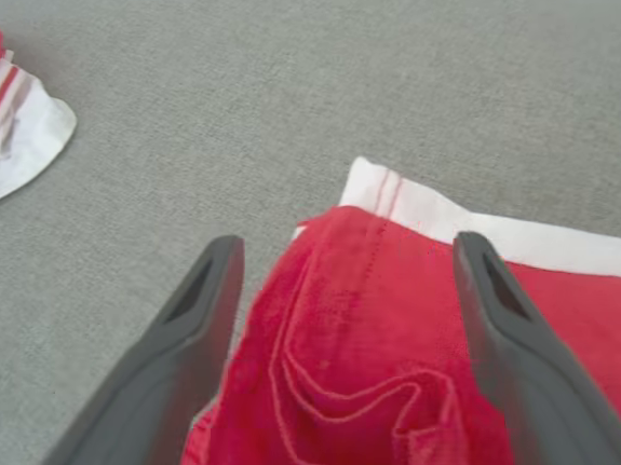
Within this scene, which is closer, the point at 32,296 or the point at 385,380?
the point at 385,380

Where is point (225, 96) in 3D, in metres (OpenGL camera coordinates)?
(-0.045, 0.074, -0.292)

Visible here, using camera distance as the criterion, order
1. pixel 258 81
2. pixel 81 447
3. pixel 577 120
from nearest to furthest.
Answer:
pixel 81 447, pixel 577 120, pixel 258 81

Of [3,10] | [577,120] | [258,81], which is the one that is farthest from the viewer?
[3,10]

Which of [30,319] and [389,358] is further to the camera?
[30,319]

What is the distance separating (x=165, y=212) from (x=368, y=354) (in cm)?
14.7

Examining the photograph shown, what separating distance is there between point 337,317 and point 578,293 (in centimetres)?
7.3

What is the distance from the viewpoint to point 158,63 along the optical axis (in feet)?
1.060

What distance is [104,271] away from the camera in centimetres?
26.2

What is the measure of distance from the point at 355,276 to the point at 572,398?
10.1 centimetres

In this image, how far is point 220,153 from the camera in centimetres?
27.3

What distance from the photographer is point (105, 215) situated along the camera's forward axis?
0.909 feet

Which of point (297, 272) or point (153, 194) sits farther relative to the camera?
point (153, 194)

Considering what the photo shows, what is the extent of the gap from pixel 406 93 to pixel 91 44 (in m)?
0.218

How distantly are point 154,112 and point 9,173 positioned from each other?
88 mm

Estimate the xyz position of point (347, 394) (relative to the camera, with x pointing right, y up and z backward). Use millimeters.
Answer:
(11, -46, -151)

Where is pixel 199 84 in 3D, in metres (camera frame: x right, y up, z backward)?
(-0.061, 0.083, -0.303)

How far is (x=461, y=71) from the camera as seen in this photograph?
0.841 feet

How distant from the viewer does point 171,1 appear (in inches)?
13.99

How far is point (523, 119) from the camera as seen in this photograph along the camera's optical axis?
232 millimetres

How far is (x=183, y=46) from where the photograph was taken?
1.066 ft

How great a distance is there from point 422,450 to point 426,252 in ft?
0.201

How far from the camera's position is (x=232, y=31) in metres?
0.319
